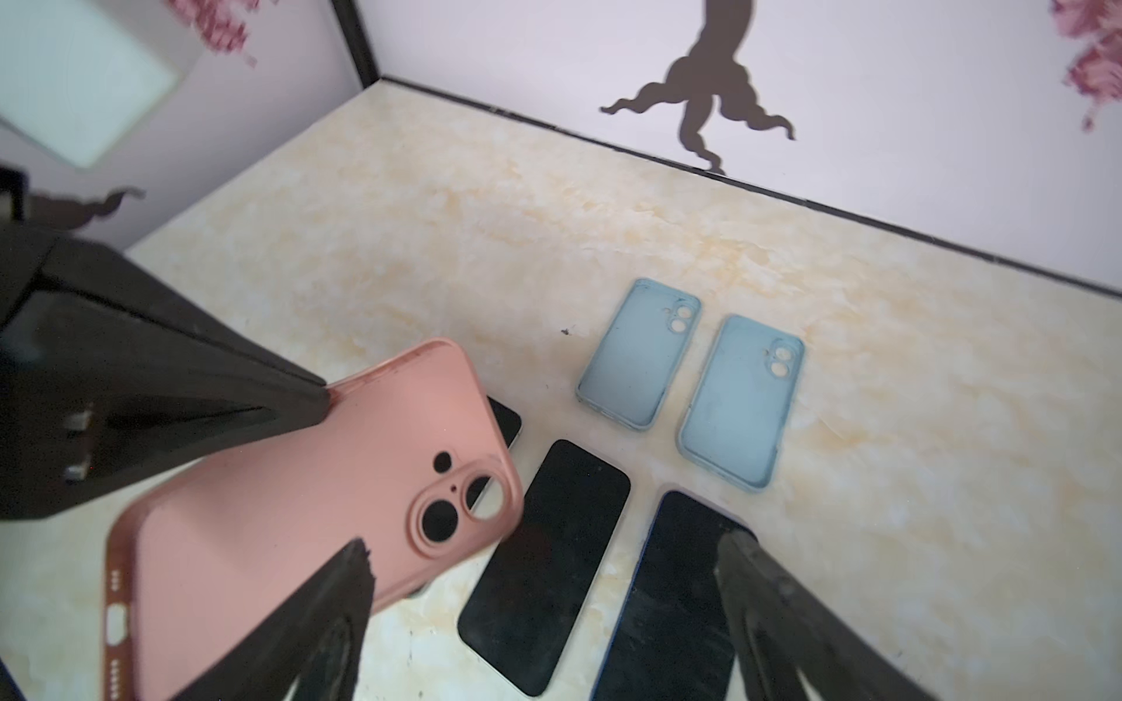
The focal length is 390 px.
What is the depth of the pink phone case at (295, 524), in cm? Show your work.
Physical size: about 15.2 cm
Edges: (106, 610), (499, 432)
Apparent size = sqrt((499 - 106)^2 + (610 - 432)^2) = 431 px
Distance from the camera = focal length * physical size / apparent size = 390 * 15.2 / 431 = 13.8 cm
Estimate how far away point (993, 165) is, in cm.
40.8
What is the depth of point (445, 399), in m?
0.152
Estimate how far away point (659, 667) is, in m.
0.246
